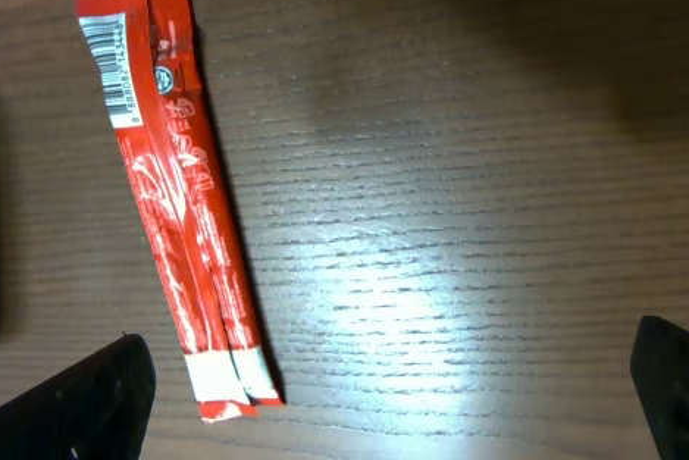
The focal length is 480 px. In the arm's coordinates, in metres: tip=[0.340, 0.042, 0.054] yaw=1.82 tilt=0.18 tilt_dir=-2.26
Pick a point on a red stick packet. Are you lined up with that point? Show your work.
Red stick packet: pixel (135, 16)
Going straight down, the gripper lands at: (403, 244)
Error right in the picture ≈ -0.077 m
Error up in the picture ≈ 0.071 m
Picture right, in the arm's axes = (cos(yaw), sin(yaw)) = (cos(1.82), sin(1.82)) = (-0.247, 0.969)
Picture up, in the arm's axes = (-sin(yaw), cos(yaw)) = (-0.969, -0.247)
Move = error right * picture right + error up * picture up = -0.077 * (-0.247, 0.969) + 0.071 * (-0.969, -0.247) = (-0.050, -0.092) m
New position = tip + move = (0.340, 0.042) + (-0.050, -0.092) = (0.290, -0.050) m
Length of the move = sqrt((-0.050)^2 + (-0.092)^2) = 0.105 m
Lined up (within 0.02 m)? 0.105 >= 0.02, so no
